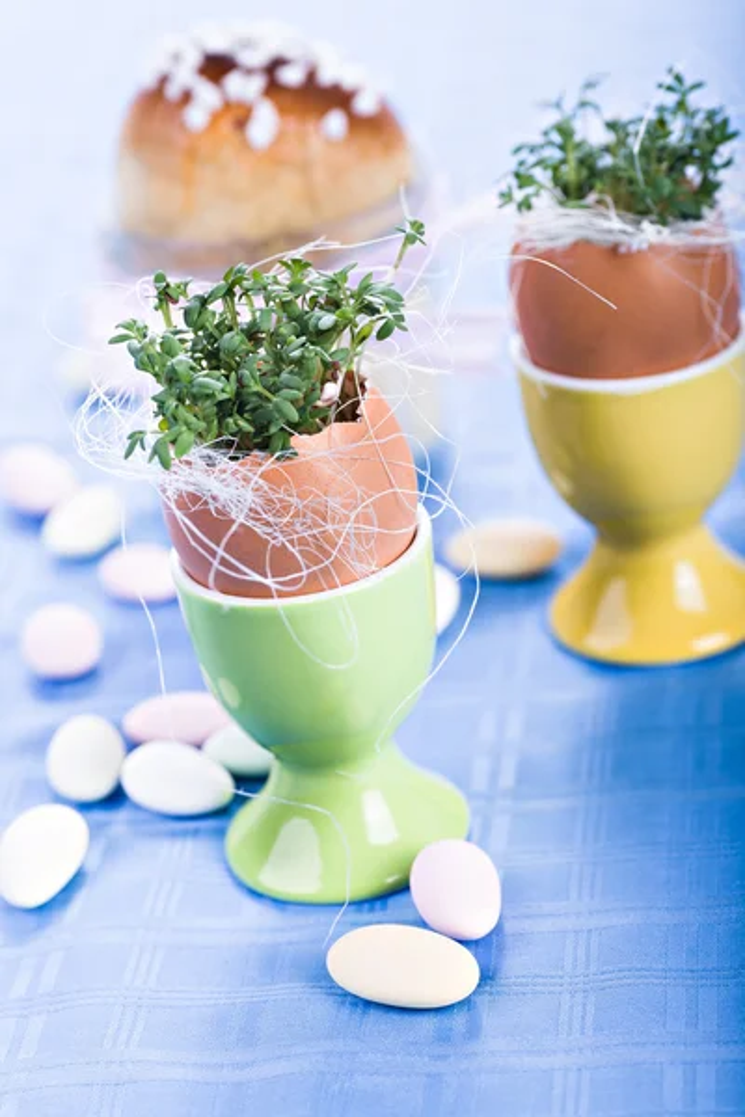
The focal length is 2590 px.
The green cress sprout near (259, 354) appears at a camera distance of 45.9 cm.
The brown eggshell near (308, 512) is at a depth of 45.7 cm.
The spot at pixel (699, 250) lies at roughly 51.9 cm from the camera.
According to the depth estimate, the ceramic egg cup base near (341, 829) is 49.6 cm from the camera.
